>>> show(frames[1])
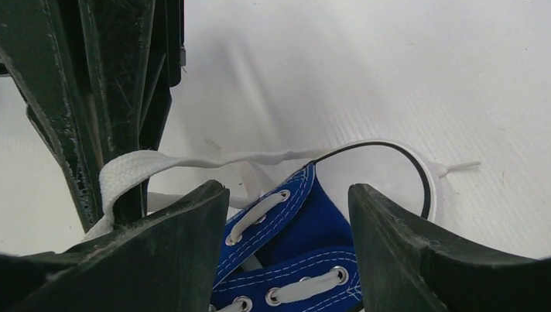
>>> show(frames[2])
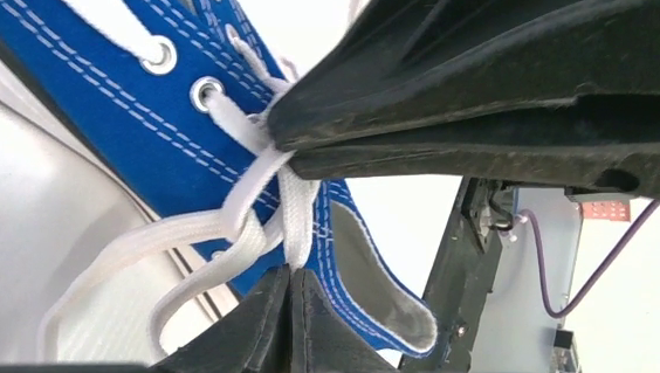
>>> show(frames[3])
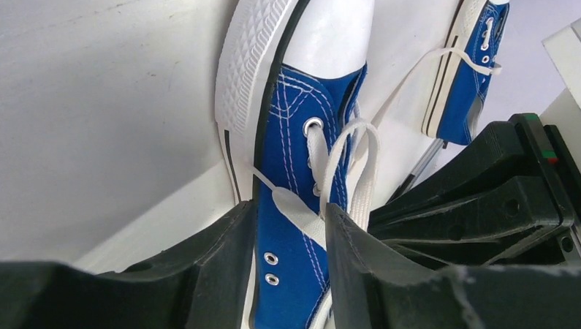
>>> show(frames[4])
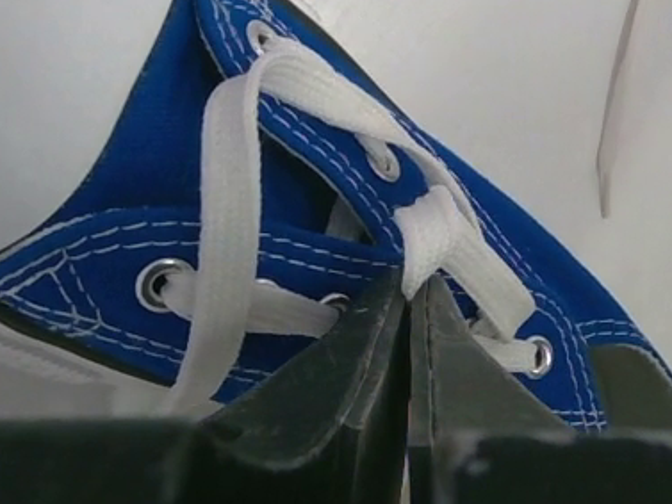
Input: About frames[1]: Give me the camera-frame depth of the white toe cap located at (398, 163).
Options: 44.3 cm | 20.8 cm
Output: 20.8 cm
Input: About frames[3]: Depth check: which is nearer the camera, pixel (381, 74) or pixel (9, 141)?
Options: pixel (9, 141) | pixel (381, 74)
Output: pixel (9, 141)
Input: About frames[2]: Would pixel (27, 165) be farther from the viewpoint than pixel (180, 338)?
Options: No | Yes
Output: No
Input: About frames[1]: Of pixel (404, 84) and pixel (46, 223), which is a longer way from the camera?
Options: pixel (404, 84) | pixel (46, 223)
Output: pixel (46, 223)
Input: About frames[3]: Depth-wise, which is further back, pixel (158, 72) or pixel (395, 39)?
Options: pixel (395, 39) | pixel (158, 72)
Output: pixel (395, 39)
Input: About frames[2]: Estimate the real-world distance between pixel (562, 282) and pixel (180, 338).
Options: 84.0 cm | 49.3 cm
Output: 84.0 cm
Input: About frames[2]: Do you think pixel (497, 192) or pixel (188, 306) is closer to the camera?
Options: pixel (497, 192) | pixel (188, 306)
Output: pixel (188, 306)
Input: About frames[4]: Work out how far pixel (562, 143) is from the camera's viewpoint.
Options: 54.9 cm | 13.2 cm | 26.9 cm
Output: 26.9 cm
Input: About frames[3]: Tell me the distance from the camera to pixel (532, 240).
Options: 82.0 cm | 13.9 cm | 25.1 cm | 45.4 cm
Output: 13.9 cm
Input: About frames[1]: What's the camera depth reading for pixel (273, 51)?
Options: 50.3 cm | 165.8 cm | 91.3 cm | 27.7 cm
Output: 27.7 cm
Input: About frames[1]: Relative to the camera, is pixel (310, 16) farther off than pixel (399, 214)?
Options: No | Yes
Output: Yes
